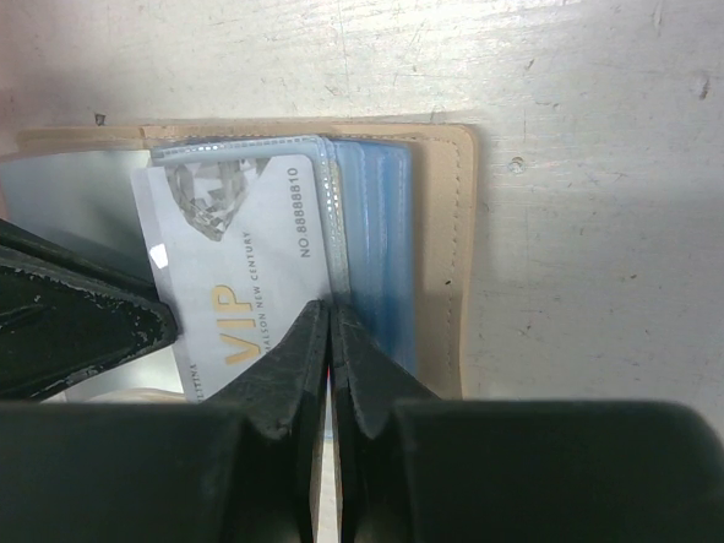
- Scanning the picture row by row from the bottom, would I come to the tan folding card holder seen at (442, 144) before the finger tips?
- No.
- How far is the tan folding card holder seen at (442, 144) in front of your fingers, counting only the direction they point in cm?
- The tan folding card holder seen at (442, 144): 2.0 cm.
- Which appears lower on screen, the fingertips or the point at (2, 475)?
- The point at (2, 475) is lower in the photo.
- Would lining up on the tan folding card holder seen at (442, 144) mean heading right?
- Yes
